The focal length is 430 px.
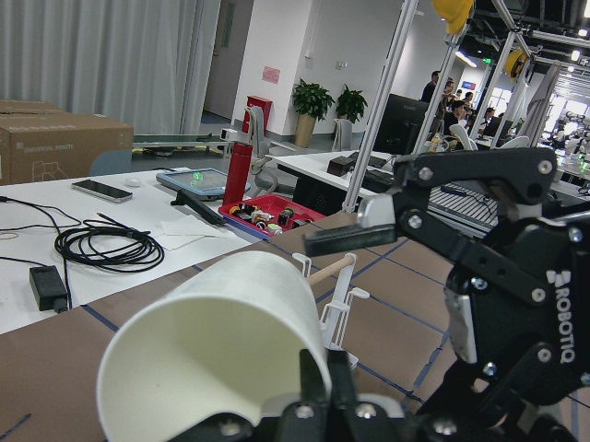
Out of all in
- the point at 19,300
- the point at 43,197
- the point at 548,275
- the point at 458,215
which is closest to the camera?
the point at 548,275

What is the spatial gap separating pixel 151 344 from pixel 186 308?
24 millimetres

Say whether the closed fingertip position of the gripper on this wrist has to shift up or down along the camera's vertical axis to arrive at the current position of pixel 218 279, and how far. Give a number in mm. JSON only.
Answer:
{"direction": "up", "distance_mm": 36}

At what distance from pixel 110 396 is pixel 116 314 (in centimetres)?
56.6

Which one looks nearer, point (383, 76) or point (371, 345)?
point (371, 345)

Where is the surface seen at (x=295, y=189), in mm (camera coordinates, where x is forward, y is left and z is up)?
(2321, 10, 183)

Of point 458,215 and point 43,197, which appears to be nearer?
point 43,197

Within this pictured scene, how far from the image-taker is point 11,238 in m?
0.938

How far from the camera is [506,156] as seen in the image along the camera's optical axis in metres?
0.172

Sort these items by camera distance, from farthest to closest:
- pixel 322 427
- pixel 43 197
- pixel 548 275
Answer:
pixel 43 197 > pixel 548 275 > pixel 322 427

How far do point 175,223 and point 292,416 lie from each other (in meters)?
1.150

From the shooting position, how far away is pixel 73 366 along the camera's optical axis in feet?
1.825

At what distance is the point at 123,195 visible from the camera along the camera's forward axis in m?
1.279

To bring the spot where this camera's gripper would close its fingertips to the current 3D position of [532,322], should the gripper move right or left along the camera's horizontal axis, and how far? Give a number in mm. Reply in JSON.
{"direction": "right", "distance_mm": 87}

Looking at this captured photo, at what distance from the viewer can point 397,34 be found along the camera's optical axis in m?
1.206

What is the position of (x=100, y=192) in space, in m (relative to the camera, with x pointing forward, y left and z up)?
(1.257, 0.580, 0.088)

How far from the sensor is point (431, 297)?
1005mm

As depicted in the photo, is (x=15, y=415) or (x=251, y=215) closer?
(x=15, y=415)

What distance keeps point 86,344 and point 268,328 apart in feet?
1.613

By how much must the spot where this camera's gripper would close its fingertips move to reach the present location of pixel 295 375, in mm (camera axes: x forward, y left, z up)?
(47, 13, -17)

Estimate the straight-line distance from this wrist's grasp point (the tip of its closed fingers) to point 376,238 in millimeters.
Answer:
56

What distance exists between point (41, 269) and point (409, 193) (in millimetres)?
838

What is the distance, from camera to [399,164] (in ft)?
0.572

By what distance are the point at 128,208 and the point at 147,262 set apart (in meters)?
0.314

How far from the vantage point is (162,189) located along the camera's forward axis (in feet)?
4.695

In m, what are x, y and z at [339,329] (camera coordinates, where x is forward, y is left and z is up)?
(0.681, -0.067, -0.170)

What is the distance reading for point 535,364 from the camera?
6.94 inches
